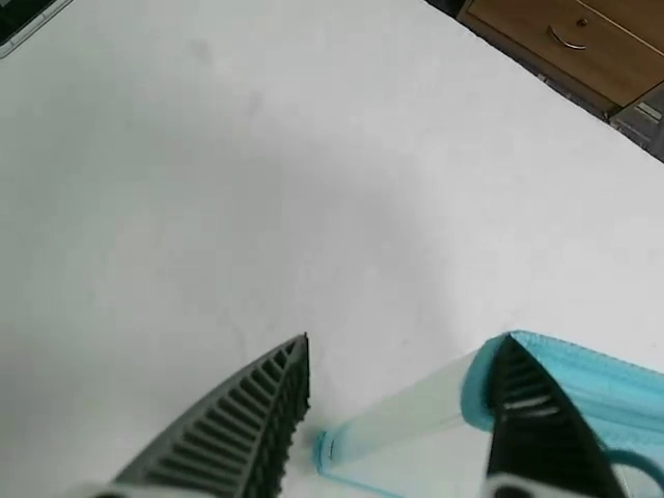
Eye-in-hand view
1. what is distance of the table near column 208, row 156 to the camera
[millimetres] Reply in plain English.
The distance from the camera to the table near column 208, row 156 is 365 millimetres.
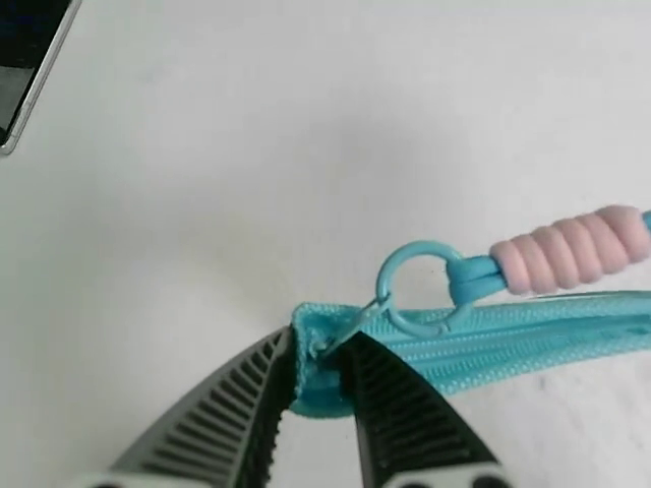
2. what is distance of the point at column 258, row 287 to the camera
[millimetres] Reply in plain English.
The distance from the camera to the point at column 258, row 287 is 292 millimetres.
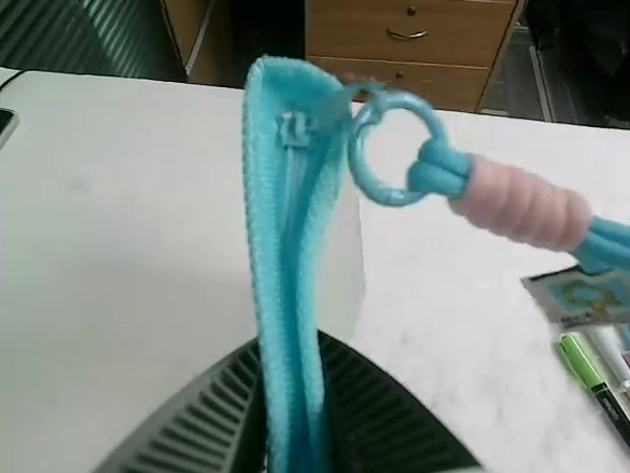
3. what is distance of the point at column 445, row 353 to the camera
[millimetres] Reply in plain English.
The distance from the camera to the point at column 445, row 353 is 353 millimetres.
